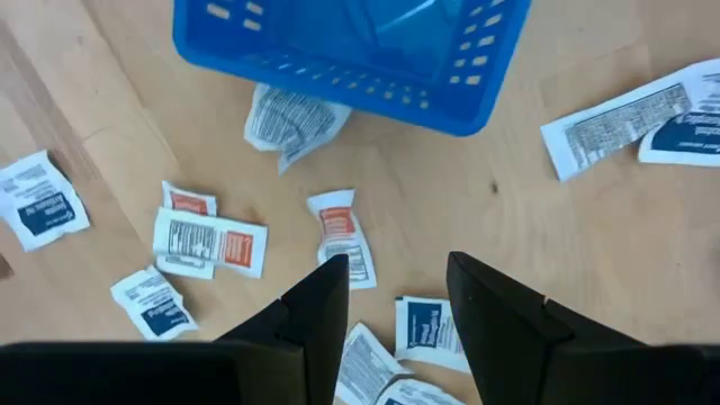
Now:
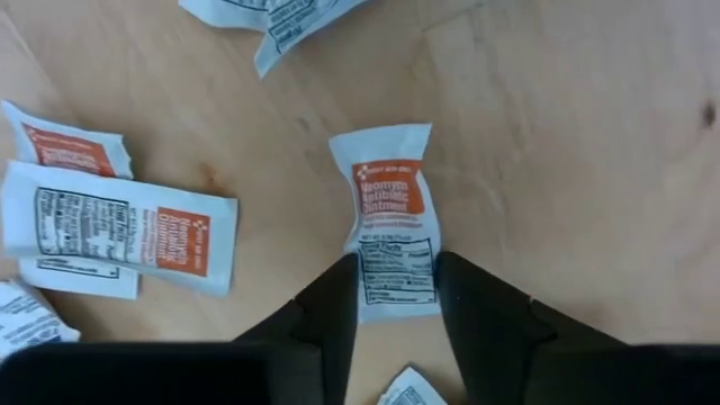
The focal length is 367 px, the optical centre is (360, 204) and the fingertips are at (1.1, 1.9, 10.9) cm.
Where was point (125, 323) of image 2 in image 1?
[205, 292]
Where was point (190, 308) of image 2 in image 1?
[239, 285]
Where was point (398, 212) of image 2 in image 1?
[343, 232]
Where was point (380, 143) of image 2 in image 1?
[331, 199]
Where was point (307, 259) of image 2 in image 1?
[300, 257]
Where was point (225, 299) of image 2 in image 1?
[258, 279]
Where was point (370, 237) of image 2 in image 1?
[330, 246]
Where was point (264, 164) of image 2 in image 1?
[280, 209]
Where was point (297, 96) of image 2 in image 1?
[297, 178]
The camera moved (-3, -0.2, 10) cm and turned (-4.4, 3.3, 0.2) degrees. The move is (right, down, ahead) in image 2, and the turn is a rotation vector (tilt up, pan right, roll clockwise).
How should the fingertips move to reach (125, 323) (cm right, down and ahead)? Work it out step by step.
Same point in image 1: (205, 292)
Lens distortion: small
Without the rotation = (205, 292) rotated by (4.4, -3.3, -0.2) degrees = (182, 265)
Disparity in y = 265 - 323 = -58 px
Pixels from centre = 265 - 204 = 61 px
Depth = (focal length * move down - pixels from centre * move ahead) / disparity = (367 * (-0.2) - 61 * 10) / (-58) = (-73.4 - 610) / (-58) = -683.4 / (-58) = 11.8 cm
Right of the camera ≈ -7.7 cm
Down from the camera ≈ 3.9 cm
From the fingertips = (right, down, depth) - fingertips = (-7.7, 3.9, 11.8) - (1.1, 1.9, 10.9) = (-8.8, 2.0, 0.9) cm
Between the fingers? no
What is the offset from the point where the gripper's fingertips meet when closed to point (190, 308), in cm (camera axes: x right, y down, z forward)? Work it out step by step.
Same point in image 1: (239, 285)
Lens distortion: small
Without the rotation = (239, 285) rotated by (4.4, -3.3, -0.2) degrees = (217, 258)
Disparity in y = 258 - 308 = -50 px
Pixels from centre = 258 - 204 = 54 px
Depth = (focal length * move down - pixels from centre * move ahead) / disparity = (367 * (-0.2) - 54 * 10) / (-50) = (-73.4 - 540) / (-50) = -613.4 / (-50) = 12.3 cm
Right of the camera = (x - centre x) * depth / focal length = (190 - 360) * 12.3 / 367 = -5.7 cm
Down from the camera = (y - centre y) * depth / focal length = (308 - 204) * 12.3 / 367 = 3.5 cm
From the fingertips = (right, down, depth) - fingertips = (-5.7, 3.5, 12.3) - (1.1, 1.9, 10.9) = (-6.8, 1.6, 1.4) cm
Between the fingers? no
